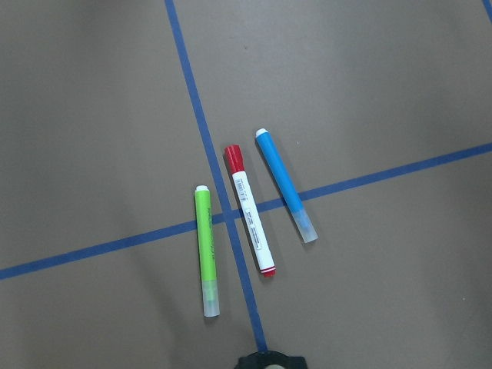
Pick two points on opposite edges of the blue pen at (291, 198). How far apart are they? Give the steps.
Actual size ≈ 13.6 cm
Edge pixels: (259, 129), (311, 240)
Apparent size = sqrt((311 - 259)^2 + (240 - 129)^2) = 123 px
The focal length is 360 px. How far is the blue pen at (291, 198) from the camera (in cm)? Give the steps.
Distance from the camera = focal length * actual size / apparent size = 360 * 13.6 / 123 = 39.8 cm
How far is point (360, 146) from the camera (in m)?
0.42
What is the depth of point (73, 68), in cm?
41.1
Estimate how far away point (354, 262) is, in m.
0.39
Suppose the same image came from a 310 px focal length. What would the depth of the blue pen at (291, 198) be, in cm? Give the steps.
Distance from the camera = focal length * actual size / apparent size = 310 * 13.6 / 123 = 34.3 cm
